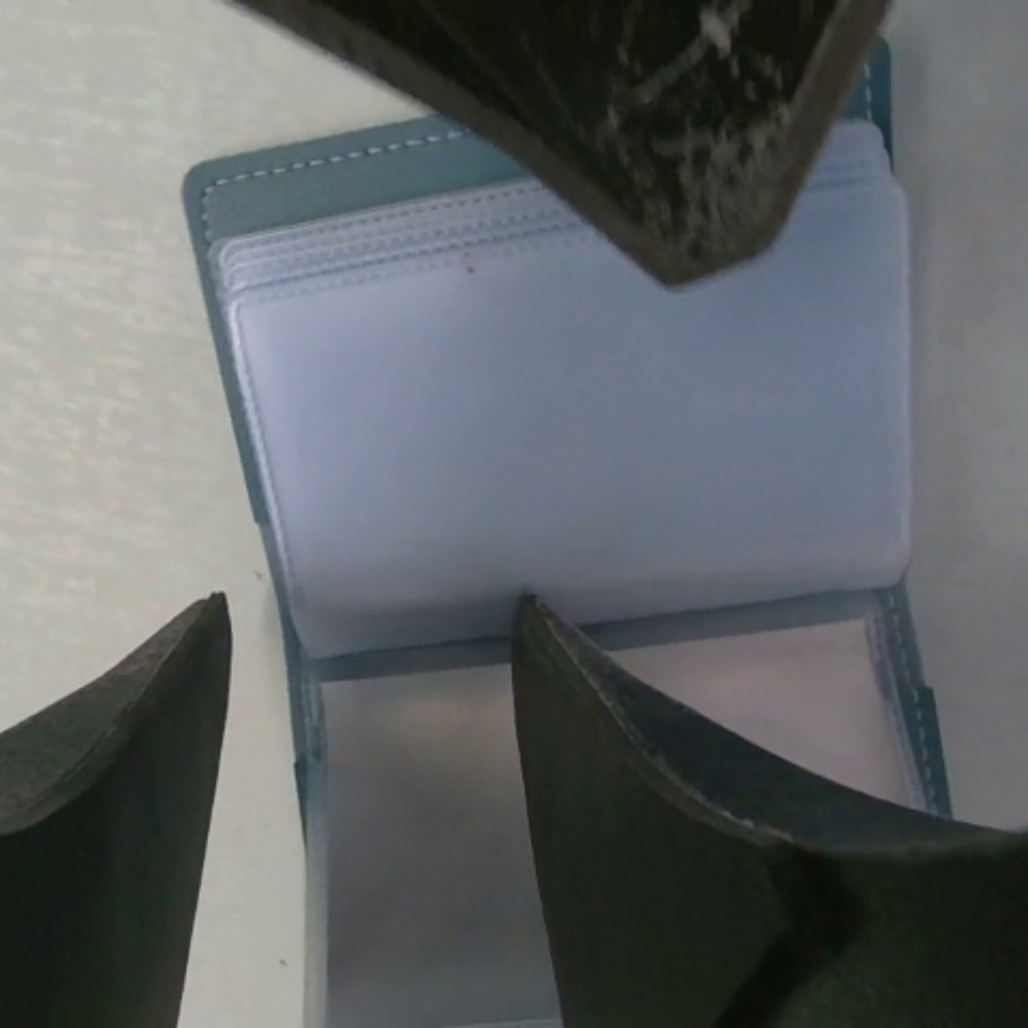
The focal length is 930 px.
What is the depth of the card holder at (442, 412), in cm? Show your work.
Actual size ≈ 9.7 cm
Edge pixels: (279, 602), (906, 508)
Size in pixels = √((906 - 279)² + (602 - 508)²) = 634 px
Distance = focal length × actual size / size in pixels = 930 × 9.7 / 634 = 14.2 cm
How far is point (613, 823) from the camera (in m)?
0.091
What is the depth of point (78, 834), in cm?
7.6
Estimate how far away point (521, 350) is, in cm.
13.6
